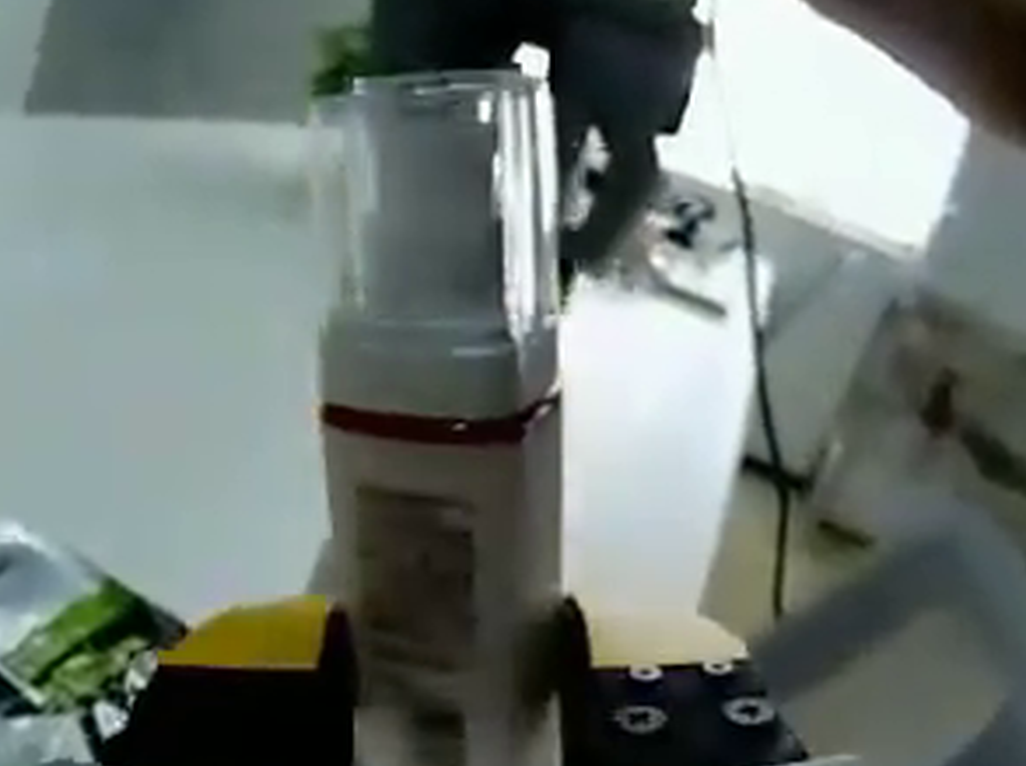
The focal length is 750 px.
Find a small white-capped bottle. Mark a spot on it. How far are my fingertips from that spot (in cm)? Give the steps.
Where the fingertips would meet: at (410, 568), depth ~ 12.4 cm
Small white-capped bottle: at (442, 407), depth ~ 8.1 cm
Forward = object depth - fingertip depth = 8.1 - 12.4 = -4.3 cm
Right of the fingertips ~ 0.4 cm
Down from the fingertips ~ -3.7 cm
Total distance = sqrt(forward**2 + right**2 + down**2) = sqrt((-4.3)**2 + 0.4**2 + (-3.7)**2) = 5.7 cm
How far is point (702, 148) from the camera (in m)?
2.222
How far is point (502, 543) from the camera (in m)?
0.086
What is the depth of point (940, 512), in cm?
25.8
